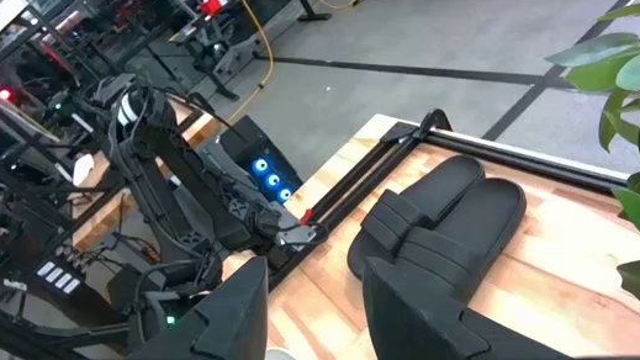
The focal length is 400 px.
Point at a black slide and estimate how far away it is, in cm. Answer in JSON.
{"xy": [418, 207], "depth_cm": 61.7}
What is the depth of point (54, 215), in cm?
171.4
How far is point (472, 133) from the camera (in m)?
2.062
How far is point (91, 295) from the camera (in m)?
1.815
